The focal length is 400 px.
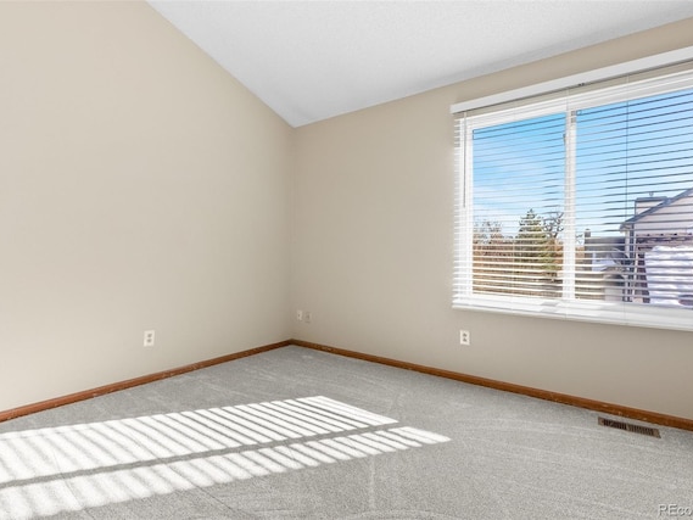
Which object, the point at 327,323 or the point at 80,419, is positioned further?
the point at 327,323

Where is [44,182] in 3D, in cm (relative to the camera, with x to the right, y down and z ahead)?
(-191, -49, 250)

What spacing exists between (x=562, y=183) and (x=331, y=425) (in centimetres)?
222

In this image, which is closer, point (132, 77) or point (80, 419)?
point (80, 419)

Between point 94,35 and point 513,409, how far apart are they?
379cm

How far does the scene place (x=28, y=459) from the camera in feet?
6.23

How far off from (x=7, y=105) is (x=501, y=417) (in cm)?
353

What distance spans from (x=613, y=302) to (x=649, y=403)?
0.63 meters

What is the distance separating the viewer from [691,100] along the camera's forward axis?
232 cm

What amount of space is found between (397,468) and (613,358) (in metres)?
1.64

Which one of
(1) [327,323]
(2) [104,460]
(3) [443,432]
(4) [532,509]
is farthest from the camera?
(1) [327,323]

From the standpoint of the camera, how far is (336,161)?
394 centimetres

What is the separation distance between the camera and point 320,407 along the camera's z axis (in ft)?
8.61

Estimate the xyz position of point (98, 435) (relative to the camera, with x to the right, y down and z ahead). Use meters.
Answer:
(-1.36, 0.96, 2.16)

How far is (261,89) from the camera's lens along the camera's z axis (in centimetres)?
378

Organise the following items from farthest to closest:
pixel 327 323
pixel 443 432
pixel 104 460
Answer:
pixel 327 323, pixel 443 432, pixel 104 460

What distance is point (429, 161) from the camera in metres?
3.30

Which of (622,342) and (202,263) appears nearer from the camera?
(622,342)

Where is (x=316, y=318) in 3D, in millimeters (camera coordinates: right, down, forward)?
(-320, 615, 4153)

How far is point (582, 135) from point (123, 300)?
136 inches

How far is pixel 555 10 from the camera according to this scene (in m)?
2.36

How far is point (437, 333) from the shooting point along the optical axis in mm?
3288

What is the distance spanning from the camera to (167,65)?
3157 mm
